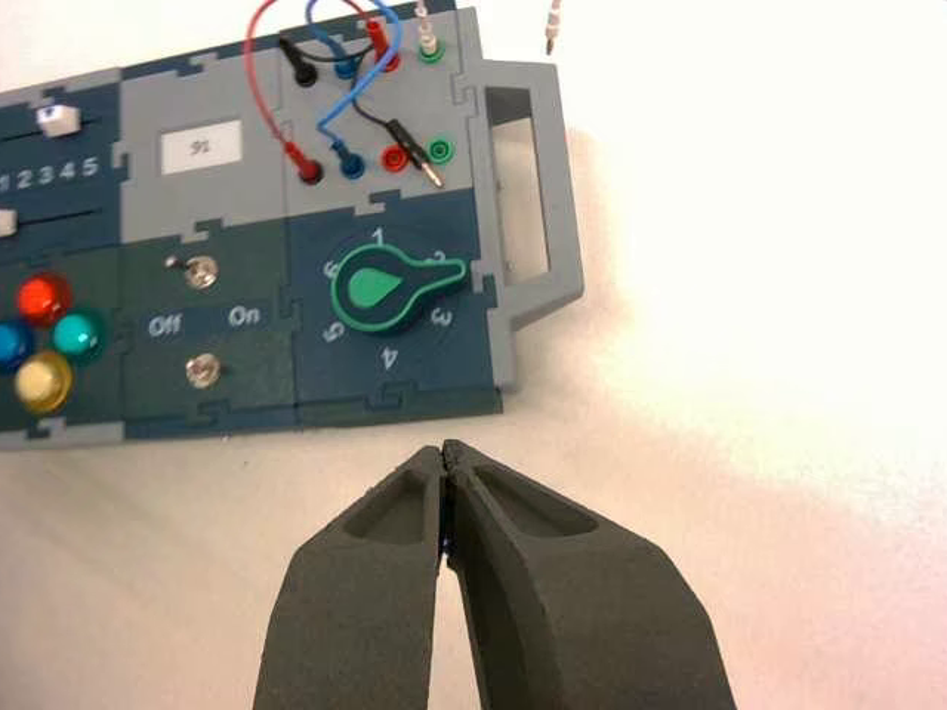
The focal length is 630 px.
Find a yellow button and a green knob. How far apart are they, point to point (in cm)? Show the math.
Yellow button: at (46, 377), depth ≈ 34.2 cm
Green knob: at (385, 284), depth ≈ 29.4 cm
Difference in the image plane ≈ 19.2 cm
Depth difference = 34.2 - 29.4 = 4.8 cm
Straight-line distance = √(difference in the image plane² + depth difference²) = √(19.2² + 4.8²) = 19.8 cm
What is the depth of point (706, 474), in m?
0.35
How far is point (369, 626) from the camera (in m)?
0.07
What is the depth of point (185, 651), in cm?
40.5
